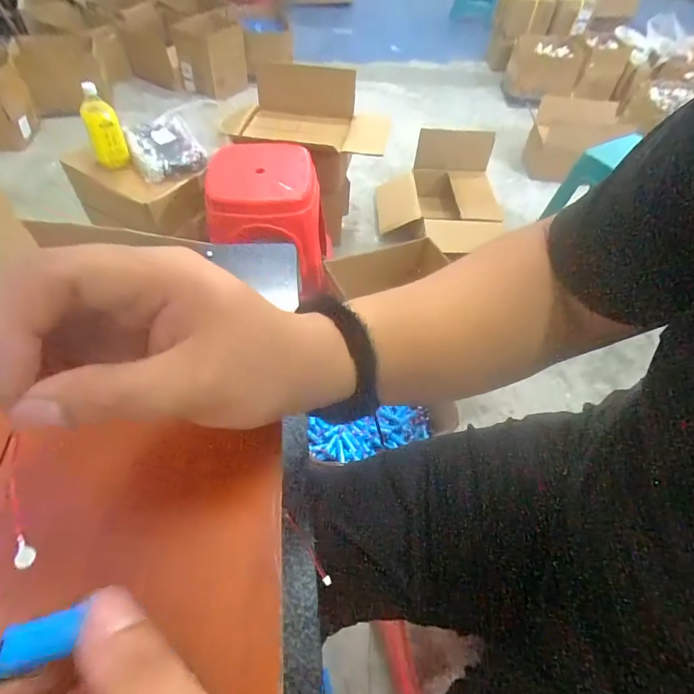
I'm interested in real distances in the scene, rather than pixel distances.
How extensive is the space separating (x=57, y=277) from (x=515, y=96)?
2604 millimetres

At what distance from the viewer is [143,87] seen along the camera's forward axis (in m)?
1.936

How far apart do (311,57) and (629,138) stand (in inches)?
69.87

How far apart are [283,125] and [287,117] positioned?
0.034 metres

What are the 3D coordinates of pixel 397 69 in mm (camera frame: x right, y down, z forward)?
(257, -1404, 2133)

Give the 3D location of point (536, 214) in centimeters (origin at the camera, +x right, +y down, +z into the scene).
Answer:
(91.6, -64.3, 203.6)

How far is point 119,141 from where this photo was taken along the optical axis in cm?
104.9

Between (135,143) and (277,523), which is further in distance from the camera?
(135,143)

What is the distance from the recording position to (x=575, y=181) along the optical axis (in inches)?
50.75

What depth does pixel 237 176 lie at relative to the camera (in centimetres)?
100.4

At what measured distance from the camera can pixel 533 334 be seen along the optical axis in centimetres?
32.6

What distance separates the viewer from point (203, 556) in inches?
7.60

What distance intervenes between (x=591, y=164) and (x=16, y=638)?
4.995 feet

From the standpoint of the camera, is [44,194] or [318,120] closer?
[318,120]

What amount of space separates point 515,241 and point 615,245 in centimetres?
6.7

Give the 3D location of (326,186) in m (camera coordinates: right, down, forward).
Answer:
(-0.061, -0.491, 1.286)

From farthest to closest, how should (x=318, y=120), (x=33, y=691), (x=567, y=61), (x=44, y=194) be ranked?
(x=567, y=61)
(x=44, y=194)
(x=318, y=120)
(x=33, y=691)

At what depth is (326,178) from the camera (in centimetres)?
125.7

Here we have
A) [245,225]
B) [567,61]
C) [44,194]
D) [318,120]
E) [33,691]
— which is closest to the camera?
[33,691]

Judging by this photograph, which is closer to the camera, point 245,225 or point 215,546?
point 215,546

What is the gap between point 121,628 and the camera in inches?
5.17

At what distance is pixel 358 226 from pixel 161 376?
1.515 metres

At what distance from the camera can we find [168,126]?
1152 mm
